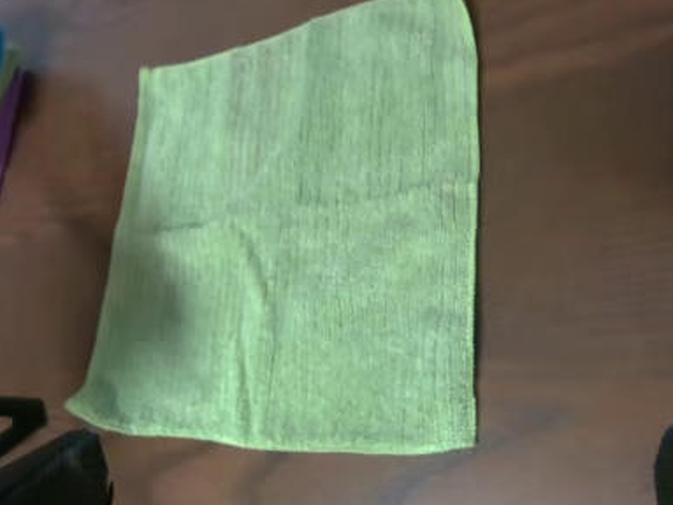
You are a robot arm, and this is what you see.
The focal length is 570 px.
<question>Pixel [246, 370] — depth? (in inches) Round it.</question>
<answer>about 15 inches</answer>
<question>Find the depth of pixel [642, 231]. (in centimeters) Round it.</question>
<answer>about 27 centimeters</answer>
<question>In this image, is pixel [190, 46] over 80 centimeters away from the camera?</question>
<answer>no</answer>
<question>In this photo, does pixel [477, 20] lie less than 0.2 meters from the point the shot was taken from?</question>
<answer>no</answer>
